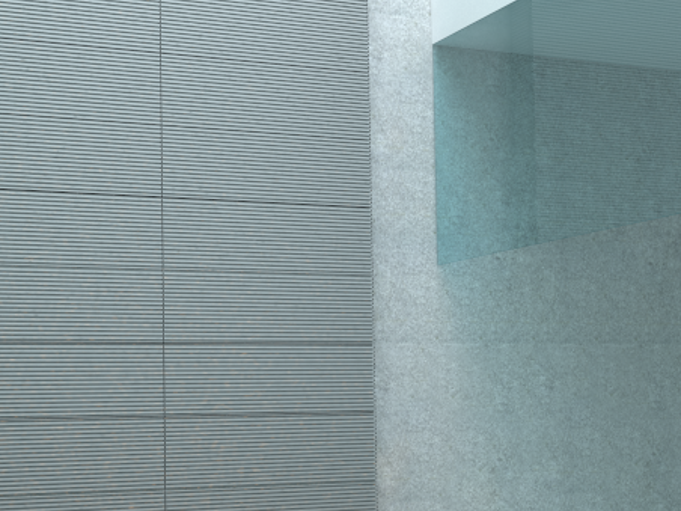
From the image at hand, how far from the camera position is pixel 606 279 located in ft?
22.5

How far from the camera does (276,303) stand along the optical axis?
19.3ft

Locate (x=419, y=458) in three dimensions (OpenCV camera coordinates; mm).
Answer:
(375, 964, 6291)

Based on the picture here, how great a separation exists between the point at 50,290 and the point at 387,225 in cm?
170

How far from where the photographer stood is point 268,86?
5961 millimetres

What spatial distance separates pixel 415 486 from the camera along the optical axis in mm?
6263

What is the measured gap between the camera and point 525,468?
6.53 metres

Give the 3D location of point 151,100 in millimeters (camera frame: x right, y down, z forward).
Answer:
(-807, -659, 5722)

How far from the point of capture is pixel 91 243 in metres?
5.55

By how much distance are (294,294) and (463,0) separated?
1608 millimetres

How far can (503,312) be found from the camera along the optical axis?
657 centimetres

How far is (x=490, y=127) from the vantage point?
605 centimetres

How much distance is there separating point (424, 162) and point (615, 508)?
2007mm

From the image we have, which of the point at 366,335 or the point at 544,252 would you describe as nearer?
the point at 366,335

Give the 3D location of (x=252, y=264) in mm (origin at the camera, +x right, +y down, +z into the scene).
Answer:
(-386, 41, 5842)

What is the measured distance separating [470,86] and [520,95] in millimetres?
433

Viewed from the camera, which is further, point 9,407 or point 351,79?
point 351,79

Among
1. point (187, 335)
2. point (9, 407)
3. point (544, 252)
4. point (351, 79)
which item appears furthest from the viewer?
point (544, 252)

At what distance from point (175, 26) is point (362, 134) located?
98cm

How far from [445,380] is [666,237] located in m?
1.53

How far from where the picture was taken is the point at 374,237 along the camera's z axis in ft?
20.7

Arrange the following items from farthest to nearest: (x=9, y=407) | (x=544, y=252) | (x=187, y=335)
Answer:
1. (x=544, y=252)
2. (x=187, y=335)
3. (x=9, y=407)
